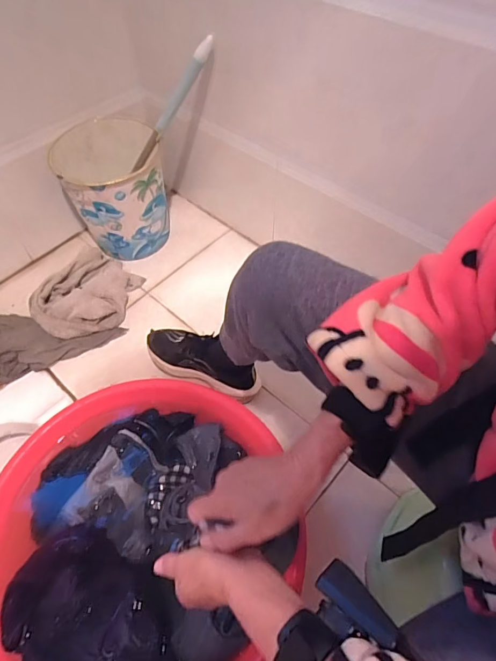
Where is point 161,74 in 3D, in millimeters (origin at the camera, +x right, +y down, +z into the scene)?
(-215, -639, 1008)

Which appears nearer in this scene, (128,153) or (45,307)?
(45,307)

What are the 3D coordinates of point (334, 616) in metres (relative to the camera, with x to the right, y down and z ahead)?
(0.066, 0.221, 0.311)

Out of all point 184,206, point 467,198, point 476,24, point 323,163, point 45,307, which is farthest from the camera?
point 184,206

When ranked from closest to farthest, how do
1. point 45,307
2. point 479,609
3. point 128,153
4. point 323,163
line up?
point 479,609 < point 323,163 < point 45,307 < point 128,153

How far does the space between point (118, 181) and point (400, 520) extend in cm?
85.9

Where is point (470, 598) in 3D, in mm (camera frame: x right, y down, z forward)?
(195, 235, 353)

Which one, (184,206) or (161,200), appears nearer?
(161,200)

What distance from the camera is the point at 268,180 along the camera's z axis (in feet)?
3.02

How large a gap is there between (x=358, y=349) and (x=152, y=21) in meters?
0.91

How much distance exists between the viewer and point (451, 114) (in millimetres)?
603

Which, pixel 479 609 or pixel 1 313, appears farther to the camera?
pixel 1 313

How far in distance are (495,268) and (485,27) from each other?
1.216 feet

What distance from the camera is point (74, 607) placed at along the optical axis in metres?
0.55

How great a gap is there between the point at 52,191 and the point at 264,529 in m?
1.03

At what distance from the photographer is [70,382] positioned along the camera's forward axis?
0.91 metres

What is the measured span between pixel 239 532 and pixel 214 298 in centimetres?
73.7

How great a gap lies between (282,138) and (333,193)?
0.16 metres

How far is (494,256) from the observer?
30.1cm

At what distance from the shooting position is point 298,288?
415mm

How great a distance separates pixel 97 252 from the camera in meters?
1.08

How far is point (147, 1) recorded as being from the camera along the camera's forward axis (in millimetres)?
820

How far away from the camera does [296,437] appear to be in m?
0.82
